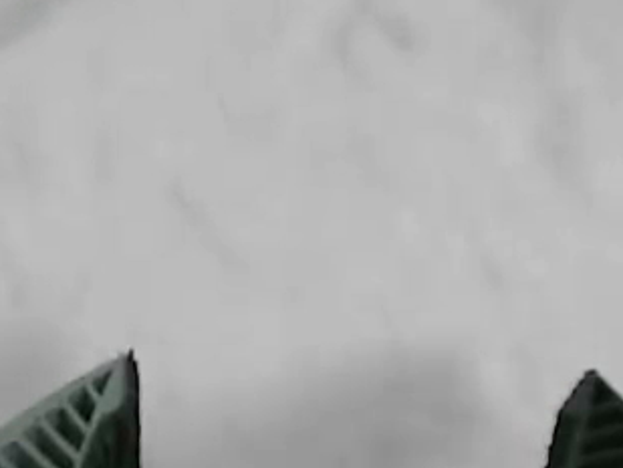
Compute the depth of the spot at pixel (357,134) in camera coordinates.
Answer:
5.2 inches or so.
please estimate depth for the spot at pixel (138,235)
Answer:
About 5.1 inches.
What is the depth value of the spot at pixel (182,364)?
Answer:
Close to 5.1 inches.
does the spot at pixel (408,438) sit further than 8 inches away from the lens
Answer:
No.
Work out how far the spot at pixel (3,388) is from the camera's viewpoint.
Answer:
Maybe 5.0 inches.
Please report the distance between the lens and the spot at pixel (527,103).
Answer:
Its depth is about 5.3 inches.
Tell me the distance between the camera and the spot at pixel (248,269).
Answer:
Roughly 5.1 inches.
